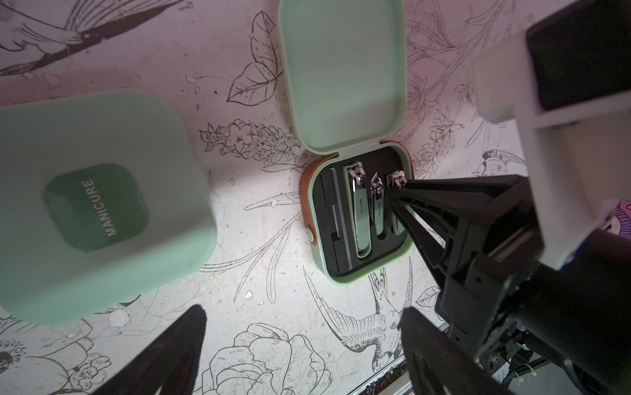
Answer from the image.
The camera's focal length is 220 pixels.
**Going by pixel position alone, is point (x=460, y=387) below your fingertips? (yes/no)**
yes

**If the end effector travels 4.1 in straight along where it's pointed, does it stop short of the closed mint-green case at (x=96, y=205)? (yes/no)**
no

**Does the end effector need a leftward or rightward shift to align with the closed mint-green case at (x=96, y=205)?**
left

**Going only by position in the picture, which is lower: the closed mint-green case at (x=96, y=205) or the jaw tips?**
the jaw tips

